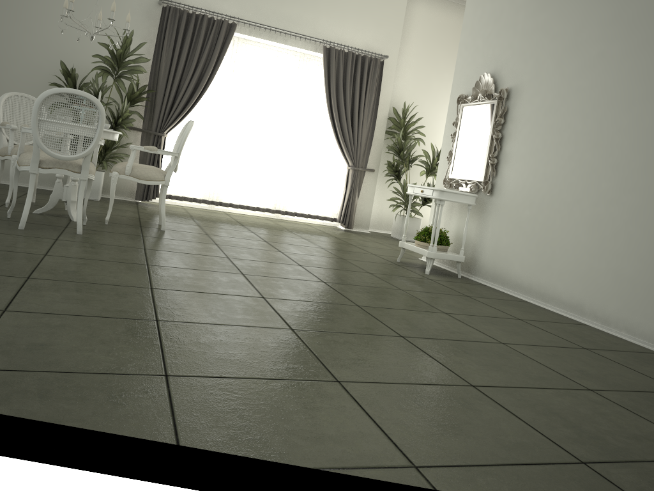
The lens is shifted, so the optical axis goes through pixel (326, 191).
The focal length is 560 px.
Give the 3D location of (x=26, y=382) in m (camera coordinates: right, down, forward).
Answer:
(-0.87, 0.55, 1.63)

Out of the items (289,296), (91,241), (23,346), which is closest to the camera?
(23,346)

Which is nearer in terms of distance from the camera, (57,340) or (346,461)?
(346,461)

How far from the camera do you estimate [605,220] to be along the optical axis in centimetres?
404

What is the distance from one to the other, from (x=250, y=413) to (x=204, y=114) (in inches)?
252

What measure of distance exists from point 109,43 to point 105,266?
4.85m

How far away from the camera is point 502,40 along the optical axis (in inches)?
217

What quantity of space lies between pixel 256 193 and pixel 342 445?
6507mm

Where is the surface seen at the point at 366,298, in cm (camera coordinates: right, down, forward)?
(26, 69, 364)

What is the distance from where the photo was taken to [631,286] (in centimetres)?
376

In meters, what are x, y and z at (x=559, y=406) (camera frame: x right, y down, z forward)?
(0.90, 0.83, 2.19)

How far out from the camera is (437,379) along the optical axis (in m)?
2.27

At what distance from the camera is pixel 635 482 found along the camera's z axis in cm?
164

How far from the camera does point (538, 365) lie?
273cm

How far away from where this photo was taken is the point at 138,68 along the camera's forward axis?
22.4ft

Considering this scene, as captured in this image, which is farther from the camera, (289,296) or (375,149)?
(375,149)

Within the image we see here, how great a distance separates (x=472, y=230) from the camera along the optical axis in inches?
217

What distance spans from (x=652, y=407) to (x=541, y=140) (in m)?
2.80

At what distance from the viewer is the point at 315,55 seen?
819 cm

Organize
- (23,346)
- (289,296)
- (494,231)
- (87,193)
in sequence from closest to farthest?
(23,346), (289,296), (87,193), (494,231)

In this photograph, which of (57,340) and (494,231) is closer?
(57,340)

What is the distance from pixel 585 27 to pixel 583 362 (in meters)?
2.79

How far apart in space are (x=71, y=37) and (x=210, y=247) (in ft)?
13.5
